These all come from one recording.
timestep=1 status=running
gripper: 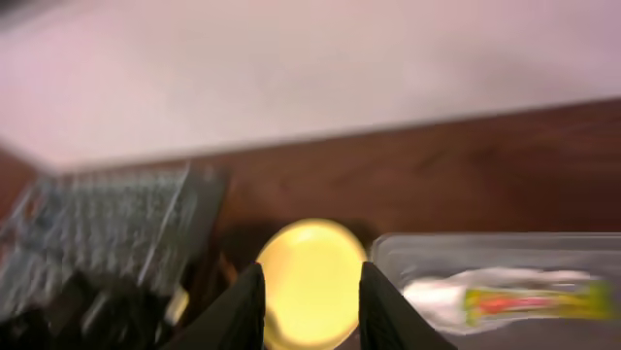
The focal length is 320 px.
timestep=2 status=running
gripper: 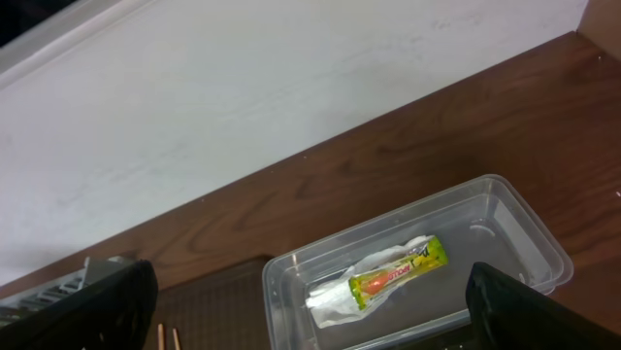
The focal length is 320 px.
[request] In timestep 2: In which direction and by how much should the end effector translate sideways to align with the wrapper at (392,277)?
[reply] Right: 113 mm.
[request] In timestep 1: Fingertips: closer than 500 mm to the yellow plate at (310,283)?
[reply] Yes.
